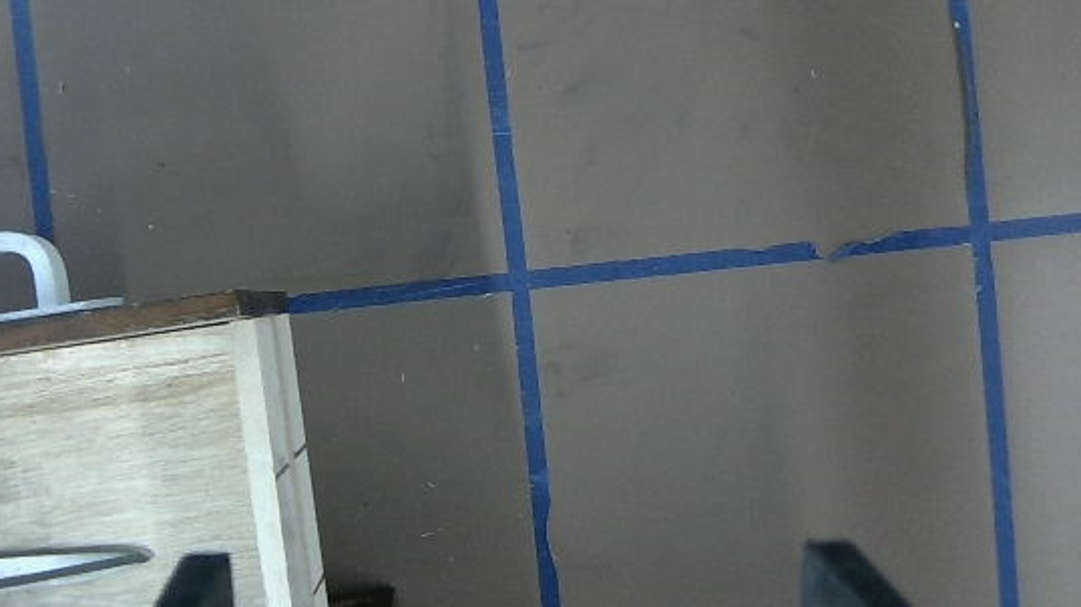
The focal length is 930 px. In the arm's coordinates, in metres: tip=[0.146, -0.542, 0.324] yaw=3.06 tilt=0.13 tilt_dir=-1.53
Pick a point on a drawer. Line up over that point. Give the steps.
Drawer: pixel (59, 447)
Going straight down, the gripper lands at: (482, 355)
Offset right in the image: about -0.172 m
Offset up in the image: about -0.021 m
Image right, in the arm's axes = (cos(yaw), sin(yaw)) = (cos(3.06), sin(3.06)) = (-0.997, 0.082)
Image up, in the arm's axes = (-sin(yaw), cos(yaw)) = (-0.082, -0.997)
Move = offset right * image right + offset up * image up = -0.172 * (-0.997, 0.082) + (-0.021) * (-0.082, -0.997) = (0.173, 0.007) m
New position = tip + move = (0.146, -0.542) + (0.173, 0.007) = (0.319, -0.535) m
Length of the move = sqrt(0.173^2 + 0.007^2) = 0.173 m
Lined up before moving (within 0.02 m)? 0.173 >= 0.02, so no
